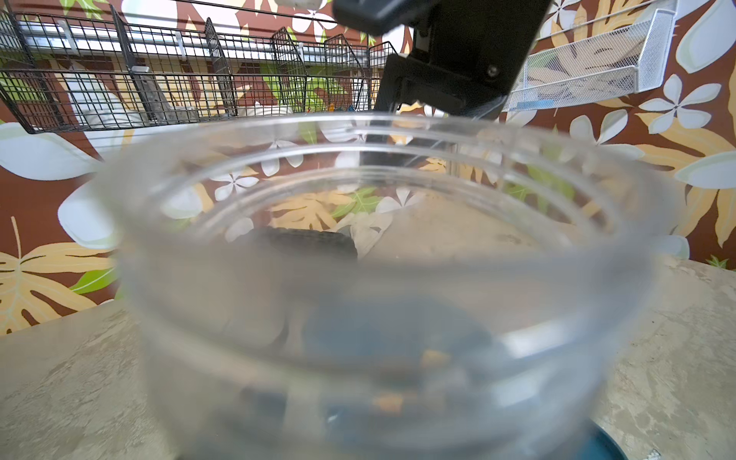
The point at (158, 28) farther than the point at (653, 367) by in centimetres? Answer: 11.0
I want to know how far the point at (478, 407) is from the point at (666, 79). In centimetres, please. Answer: 73.0
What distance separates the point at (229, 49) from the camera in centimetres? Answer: 47.1
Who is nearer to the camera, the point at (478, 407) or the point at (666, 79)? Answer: point at (478, 407)
